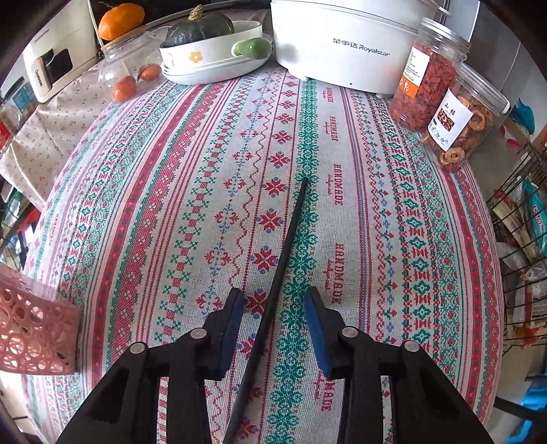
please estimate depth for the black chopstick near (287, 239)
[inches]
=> About 5.4 inches
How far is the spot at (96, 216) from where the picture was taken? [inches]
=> About 5.8 inches
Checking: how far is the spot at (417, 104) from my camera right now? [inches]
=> About 6.0 inches
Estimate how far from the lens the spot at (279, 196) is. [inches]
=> About 5.9 inches
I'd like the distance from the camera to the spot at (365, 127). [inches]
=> About 7.1 inches
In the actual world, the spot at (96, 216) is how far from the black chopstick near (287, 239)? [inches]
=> About 7.1 inches
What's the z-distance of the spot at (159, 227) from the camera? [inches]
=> About 5.6 inches
